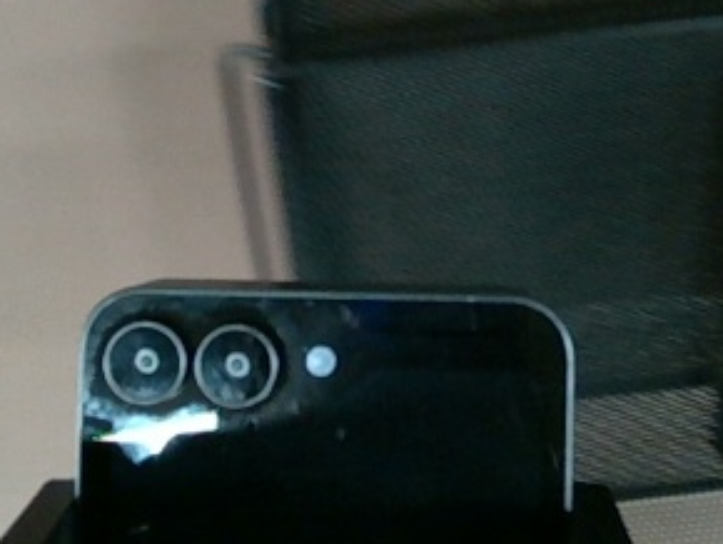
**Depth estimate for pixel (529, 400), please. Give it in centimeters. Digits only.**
15.0

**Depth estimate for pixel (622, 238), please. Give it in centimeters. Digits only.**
30.8

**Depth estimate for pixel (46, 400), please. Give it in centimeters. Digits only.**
49.3

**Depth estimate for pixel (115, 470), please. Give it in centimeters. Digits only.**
15.2

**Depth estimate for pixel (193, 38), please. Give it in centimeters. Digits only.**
40.1

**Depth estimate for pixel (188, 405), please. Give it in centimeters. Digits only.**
15.1

